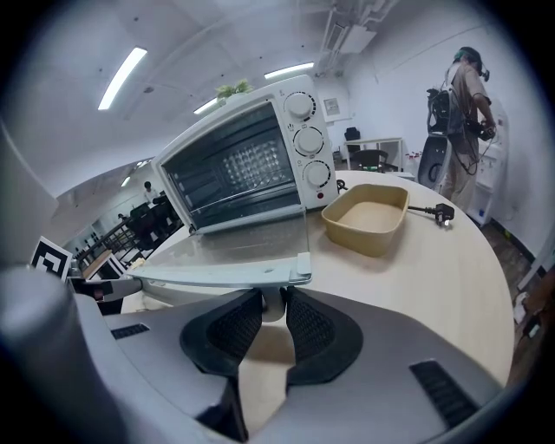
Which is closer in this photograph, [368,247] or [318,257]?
[368,247]

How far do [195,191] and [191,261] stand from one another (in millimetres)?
225

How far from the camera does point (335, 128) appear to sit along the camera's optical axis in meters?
3.539

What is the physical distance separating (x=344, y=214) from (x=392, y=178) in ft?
0.977

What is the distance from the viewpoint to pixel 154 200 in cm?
189.7

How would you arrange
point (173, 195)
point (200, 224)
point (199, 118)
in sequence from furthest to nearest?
point (199, 118) > point (200, 224) > point (173, 195)

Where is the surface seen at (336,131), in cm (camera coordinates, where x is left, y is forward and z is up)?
(-202.4, 357.7, 303.8)

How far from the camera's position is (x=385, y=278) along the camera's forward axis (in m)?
0.122

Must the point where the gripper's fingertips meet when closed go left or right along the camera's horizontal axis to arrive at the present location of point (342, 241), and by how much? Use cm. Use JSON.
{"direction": "right", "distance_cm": 10.8}

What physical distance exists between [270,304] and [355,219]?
211 millimetres

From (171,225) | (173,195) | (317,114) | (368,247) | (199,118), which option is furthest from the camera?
(199,118)

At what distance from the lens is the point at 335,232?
0.601 feet

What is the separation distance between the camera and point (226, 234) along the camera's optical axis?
0.349m

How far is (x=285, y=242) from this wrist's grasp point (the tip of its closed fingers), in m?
0.138

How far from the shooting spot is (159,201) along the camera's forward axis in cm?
198.8

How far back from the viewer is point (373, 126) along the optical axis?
2.472m

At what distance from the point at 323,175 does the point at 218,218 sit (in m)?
0.312

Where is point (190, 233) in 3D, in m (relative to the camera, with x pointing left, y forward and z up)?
(0.252, 0.355, -0.030)

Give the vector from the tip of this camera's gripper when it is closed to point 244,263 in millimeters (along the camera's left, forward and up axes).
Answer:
(47, 120, -18)

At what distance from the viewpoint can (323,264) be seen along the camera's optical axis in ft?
0.577

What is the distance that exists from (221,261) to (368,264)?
256mm

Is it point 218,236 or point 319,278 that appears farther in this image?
point 218,236

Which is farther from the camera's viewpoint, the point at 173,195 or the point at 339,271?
the point at 173,195

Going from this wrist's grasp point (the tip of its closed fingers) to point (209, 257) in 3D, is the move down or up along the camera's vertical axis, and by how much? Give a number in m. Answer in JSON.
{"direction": "down", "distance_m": 0.024}

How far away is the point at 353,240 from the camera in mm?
160

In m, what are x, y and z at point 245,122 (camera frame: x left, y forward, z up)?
(0.061, 0.238, 0.217)

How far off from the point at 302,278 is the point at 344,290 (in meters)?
0.086
